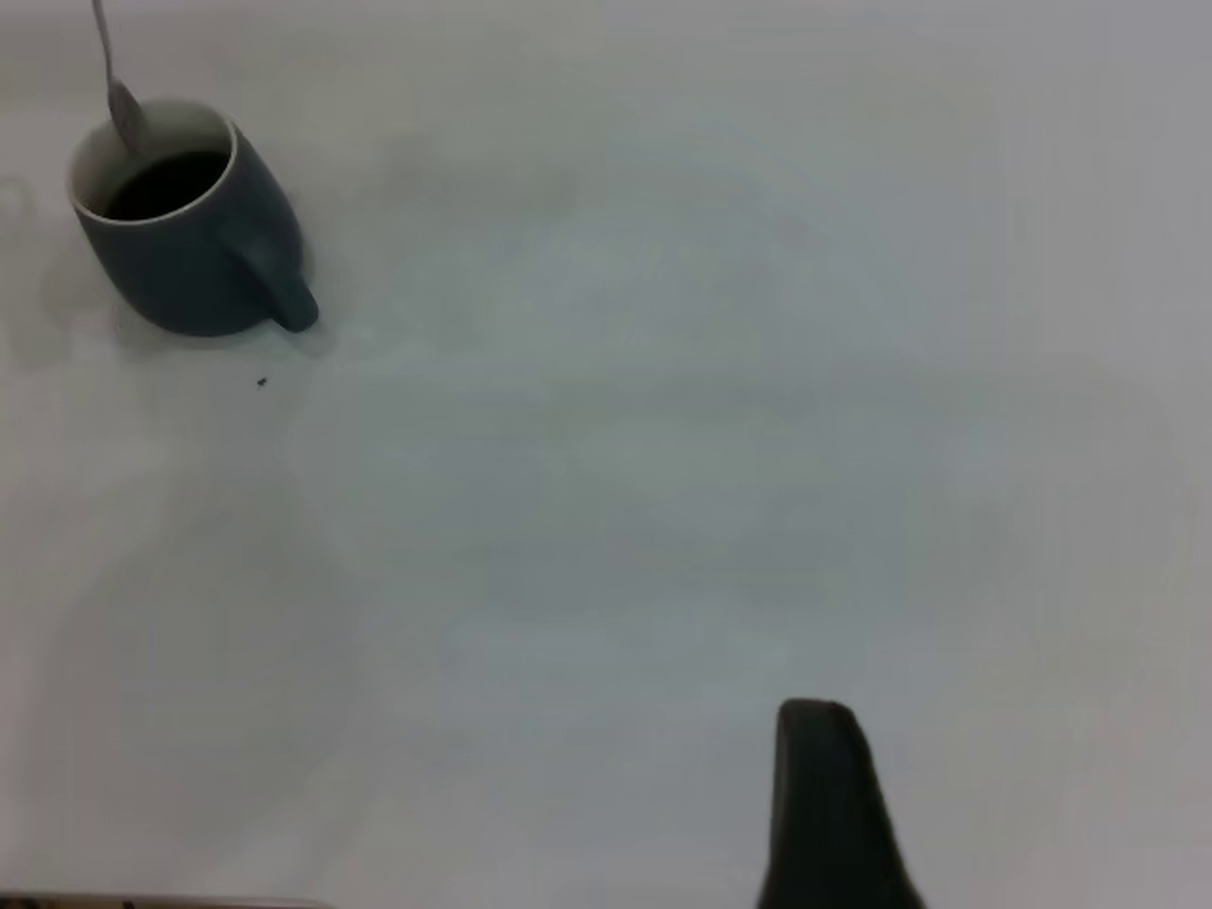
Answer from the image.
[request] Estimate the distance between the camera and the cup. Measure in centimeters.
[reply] about 53.3 centimeters
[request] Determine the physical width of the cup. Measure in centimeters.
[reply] about 9.2 centimeters
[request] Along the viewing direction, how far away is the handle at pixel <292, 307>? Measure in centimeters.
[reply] about 57.9 centimeters
